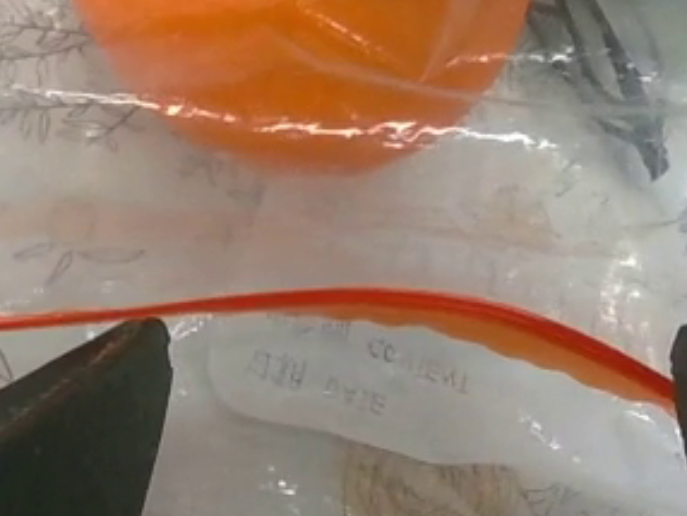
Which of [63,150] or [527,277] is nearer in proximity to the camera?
[63,150]

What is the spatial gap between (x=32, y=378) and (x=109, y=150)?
0.235 ft

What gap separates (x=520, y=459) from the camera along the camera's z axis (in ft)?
0.662

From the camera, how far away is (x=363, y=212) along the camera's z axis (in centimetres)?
19.6

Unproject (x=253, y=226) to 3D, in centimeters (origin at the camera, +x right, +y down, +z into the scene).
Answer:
(-1.8, -0.6, 19.0)

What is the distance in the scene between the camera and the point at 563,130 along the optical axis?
0.211m

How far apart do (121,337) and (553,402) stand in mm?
104

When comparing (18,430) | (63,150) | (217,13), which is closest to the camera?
(18,430)

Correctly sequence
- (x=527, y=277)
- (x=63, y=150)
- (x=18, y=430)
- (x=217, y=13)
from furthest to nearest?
1. (x=527, y=277)
2. (x=63, y=150)
3. (x=217, y=13)
4. (x=18, y=430)

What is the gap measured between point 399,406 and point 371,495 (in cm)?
1.9

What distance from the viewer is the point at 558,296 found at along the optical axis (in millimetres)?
207

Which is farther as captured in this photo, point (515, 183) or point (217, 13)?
point (515, 183)

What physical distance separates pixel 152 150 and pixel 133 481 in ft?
0.232

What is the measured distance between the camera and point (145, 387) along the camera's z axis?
14.4cm

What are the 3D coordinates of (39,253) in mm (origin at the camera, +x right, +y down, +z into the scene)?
(-56, -1, 179)

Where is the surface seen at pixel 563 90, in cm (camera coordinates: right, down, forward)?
(5.0, -3.8, 21.1)

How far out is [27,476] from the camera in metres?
0.104

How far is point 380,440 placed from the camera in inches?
7.63

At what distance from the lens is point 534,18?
8.27 inches

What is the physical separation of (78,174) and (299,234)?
0.044 meters

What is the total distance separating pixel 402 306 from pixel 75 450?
93mm

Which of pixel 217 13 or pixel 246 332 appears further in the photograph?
pixel 246 332

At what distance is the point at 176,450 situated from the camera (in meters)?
0.183
